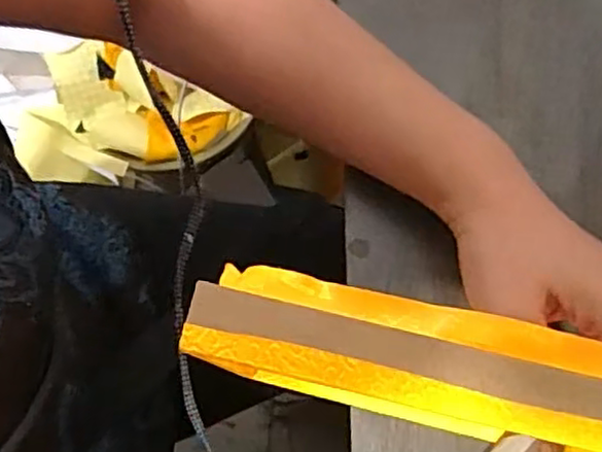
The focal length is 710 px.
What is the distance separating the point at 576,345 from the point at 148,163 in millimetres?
728

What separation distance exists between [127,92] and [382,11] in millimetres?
519

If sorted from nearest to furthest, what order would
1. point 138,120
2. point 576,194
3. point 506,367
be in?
point 506,367, point 576,194, point 138,120

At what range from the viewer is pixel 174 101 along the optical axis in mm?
877

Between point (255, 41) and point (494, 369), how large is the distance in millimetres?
213

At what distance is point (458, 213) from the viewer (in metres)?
0.33

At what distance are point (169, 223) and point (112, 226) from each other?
1.61 inches

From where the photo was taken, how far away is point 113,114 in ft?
2.86

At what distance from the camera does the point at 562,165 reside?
39.9 centimetres

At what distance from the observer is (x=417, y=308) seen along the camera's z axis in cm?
20.9

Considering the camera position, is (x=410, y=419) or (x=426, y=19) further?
(x=426, y=19)

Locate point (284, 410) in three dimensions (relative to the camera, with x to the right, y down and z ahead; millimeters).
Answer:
(-23, 266, 1016)

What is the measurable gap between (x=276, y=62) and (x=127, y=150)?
558 mm

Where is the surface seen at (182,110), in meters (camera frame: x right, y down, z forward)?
(-0.145, -0.141, 0.884)

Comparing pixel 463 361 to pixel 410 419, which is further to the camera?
pixel 410 419

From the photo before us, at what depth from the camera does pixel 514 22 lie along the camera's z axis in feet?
1.36

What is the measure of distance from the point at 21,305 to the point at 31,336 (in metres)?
0.01

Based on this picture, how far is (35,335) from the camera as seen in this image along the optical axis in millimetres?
277

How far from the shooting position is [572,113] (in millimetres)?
401

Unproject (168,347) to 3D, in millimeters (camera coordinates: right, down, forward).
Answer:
(-91, 83, 487)

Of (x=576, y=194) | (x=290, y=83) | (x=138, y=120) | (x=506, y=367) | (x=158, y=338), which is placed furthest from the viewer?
(x=138, y=120)

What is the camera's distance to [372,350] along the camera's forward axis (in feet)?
0.66
